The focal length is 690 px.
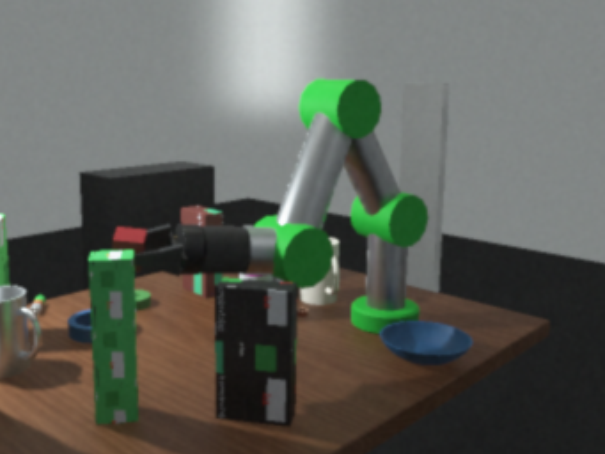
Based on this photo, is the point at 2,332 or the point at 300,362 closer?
the point at 2,332

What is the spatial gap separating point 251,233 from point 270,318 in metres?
0.16

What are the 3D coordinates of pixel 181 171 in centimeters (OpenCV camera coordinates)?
(-45.7, -21.2, 259.7)

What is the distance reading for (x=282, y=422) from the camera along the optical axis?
2.761ft

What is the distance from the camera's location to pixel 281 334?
2.682ft

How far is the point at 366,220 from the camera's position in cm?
113.4

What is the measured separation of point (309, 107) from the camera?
103.9cm

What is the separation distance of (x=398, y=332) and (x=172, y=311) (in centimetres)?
40.3

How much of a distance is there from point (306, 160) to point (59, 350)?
0.47 m

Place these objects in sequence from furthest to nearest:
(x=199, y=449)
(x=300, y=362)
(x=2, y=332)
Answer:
(x=300, y=362) → (x=2, y=332) → (x=199, y=449)

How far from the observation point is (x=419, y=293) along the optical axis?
53.60 inches

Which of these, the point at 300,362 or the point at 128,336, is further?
the point at 300,362

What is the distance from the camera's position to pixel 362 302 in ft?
3.91

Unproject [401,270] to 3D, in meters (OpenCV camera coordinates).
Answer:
(0.162, 0.071, 1.146)

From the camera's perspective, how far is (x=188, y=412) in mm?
870

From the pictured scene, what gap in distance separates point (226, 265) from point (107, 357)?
0.640 ft

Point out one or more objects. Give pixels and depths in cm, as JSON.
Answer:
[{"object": "box", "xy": [114, 336], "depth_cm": 81.4}, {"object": "bowl", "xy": [426, 341], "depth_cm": 109.9}]

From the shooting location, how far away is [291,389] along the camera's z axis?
83.8cm
